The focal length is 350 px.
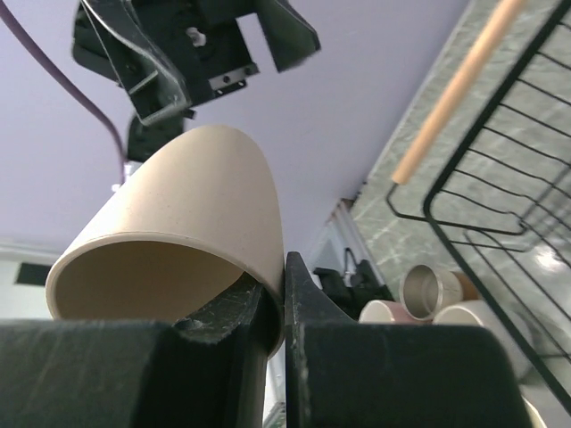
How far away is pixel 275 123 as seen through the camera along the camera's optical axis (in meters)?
0.733

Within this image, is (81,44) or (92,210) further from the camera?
(92,210)

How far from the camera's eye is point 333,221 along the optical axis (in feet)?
2.974

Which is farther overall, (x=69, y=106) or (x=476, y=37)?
(x=69, y=106)

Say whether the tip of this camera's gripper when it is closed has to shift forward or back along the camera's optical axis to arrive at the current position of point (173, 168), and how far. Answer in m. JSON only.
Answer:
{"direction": "back", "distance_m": 0.023}

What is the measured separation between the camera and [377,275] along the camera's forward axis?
0.706m

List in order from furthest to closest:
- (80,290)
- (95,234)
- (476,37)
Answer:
(476,37) > (80,290) > (95,234)

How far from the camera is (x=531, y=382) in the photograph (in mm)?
406

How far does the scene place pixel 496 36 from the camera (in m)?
0.308

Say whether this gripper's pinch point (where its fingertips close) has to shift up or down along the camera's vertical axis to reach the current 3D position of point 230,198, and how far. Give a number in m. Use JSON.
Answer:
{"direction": "up", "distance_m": 0.023}

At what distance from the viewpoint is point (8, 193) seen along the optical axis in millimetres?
714

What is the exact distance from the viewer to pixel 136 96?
0.808 feet

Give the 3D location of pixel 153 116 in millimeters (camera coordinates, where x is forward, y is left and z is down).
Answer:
(245, 98, -67)

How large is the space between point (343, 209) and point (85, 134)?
583mm

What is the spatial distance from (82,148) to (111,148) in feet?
0.178

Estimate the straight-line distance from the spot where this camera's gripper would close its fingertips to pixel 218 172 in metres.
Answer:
0.044

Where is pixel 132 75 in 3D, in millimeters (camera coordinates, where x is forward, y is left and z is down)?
(244, 112, -96)

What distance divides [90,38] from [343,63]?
0.489m

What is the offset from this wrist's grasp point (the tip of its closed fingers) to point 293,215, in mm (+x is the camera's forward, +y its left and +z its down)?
(749, -10, -10)

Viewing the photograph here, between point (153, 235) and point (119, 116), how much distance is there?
659 mm

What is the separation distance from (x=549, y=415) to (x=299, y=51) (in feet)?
1.376

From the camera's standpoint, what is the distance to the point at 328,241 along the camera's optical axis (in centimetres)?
91.2

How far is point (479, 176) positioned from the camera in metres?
0.528

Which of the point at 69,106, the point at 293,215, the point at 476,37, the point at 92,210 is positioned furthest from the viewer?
the point at 293,215

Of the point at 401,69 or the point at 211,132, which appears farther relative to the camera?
the point at 401,69

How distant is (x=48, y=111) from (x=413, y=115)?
0.691 meters

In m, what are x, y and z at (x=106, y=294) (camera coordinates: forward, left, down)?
(0.132, 0.070, 0.031)
